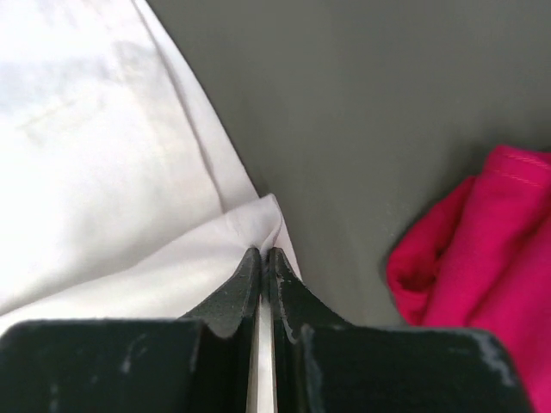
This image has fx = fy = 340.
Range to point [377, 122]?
0.177 metres

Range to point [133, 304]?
0.206 metres

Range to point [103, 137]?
0.193 metres

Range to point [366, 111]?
0.176 metres

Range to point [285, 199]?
0.189 metres

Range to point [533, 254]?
0.135 metres

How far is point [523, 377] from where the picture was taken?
0.145 metres

